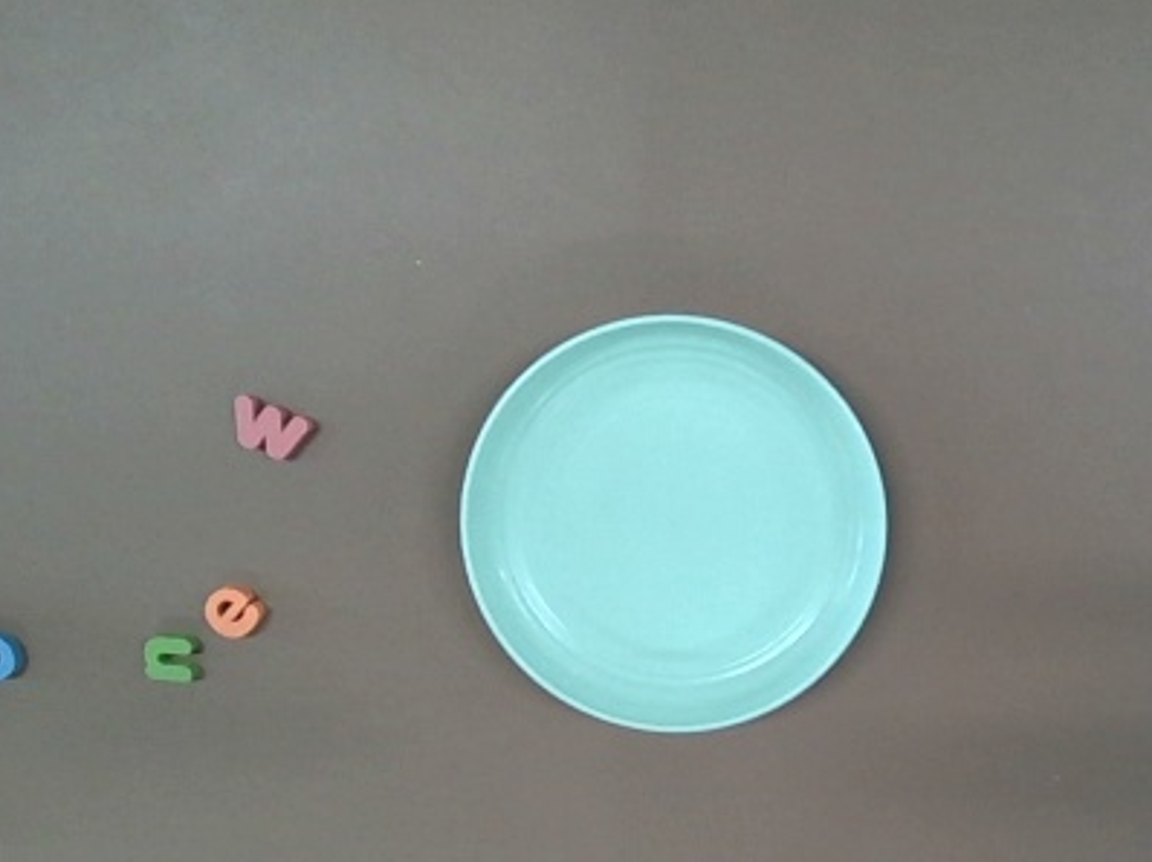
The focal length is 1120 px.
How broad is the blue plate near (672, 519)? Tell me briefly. About 0.197 m.
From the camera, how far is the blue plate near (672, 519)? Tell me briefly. Roughly 0.541 m.
